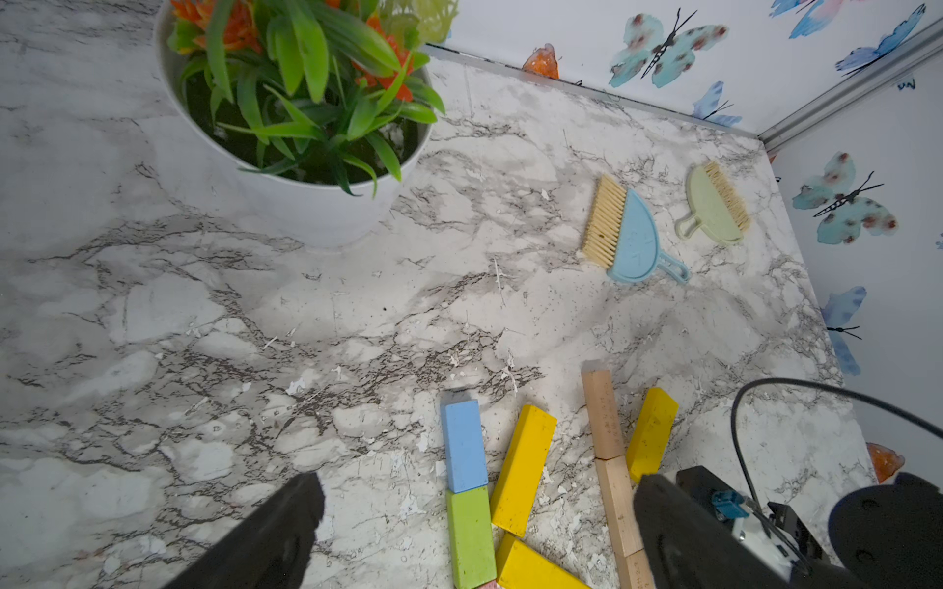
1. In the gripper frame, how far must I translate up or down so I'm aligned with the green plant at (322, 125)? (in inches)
up: 3.4 inches
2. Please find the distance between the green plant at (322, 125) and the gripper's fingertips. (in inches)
5.5 inches
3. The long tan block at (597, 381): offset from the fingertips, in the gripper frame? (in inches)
right: 4.6 inches / down: 4.8 inches / forward: 7.5 inches
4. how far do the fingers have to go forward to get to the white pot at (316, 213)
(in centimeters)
12.2 centimeters
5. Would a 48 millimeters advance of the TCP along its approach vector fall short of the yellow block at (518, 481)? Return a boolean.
true
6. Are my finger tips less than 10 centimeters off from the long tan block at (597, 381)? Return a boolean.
false
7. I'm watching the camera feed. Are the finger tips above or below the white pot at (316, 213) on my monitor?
below
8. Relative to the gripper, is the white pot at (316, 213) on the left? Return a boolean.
true
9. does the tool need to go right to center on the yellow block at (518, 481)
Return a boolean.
true
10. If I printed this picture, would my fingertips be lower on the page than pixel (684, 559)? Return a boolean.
false
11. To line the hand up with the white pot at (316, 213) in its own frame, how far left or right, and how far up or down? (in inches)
left: 3.5 inches / up: 1.8 inches
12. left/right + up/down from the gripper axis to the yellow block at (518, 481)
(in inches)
right: 1.4 inches / down: 6.1 inches
